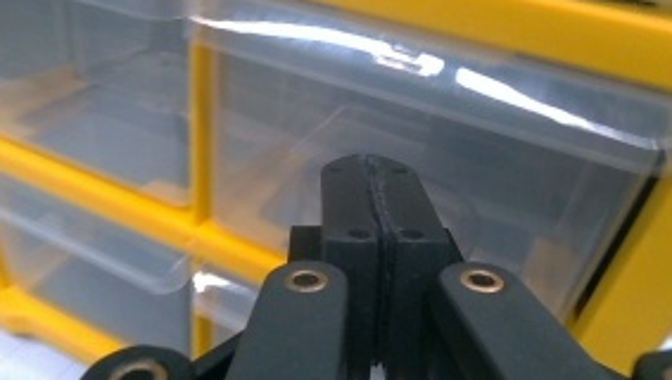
Of the point at (x=91, y=269) and the yellow bar seen at (x=483, y=10), the lower depth value goes to the yellow bar seen at (x=483, y=10).
The z-distance from the camera to the point at (x=457, y=134) is 11.1 cm.
Out of the point at (x=609, y=127) and the point at (x=248, y=48), closest to the camera is the point at (x=609, y=127).
The range from the camera to the point at (x=466, y=283) is 7.4 cm.
The point at (x=457, y=134) lies at a distance from the yellow bar seen at (x=483, y=10) of about 2.6 cm.
The distance between the lens and the point at (x=388, y=298) is 8.4 cm.
The photo places the point at (x=381, y=184) at a depth of 10.0 cm.
